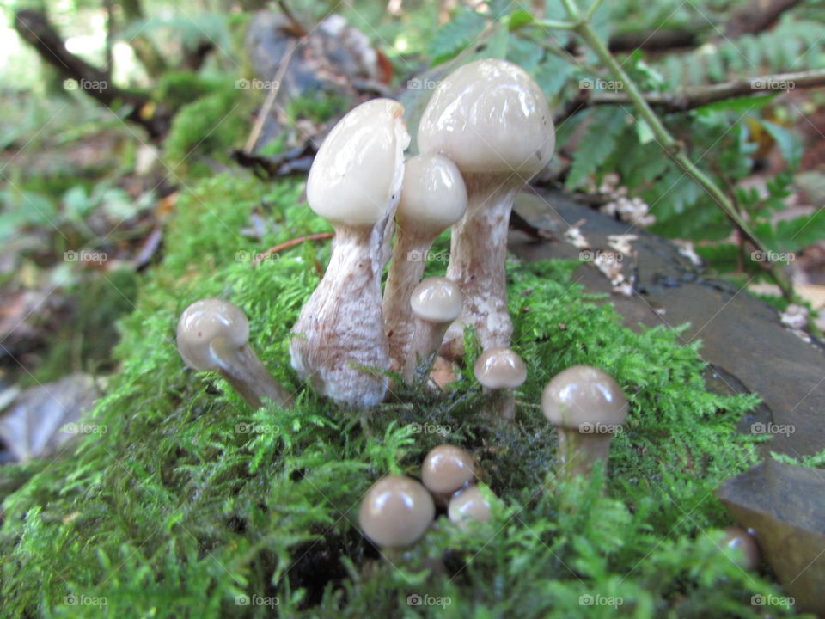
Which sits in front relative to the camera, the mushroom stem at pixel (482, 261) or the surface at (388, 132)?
surface at (388, 132)

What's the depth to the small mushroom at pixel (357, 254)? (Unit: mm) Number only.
102

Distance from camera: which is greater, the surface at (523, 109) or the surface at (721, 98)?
surface at (721, 98)

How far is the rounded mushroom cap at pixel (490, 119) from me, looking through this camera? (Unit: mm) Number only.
99

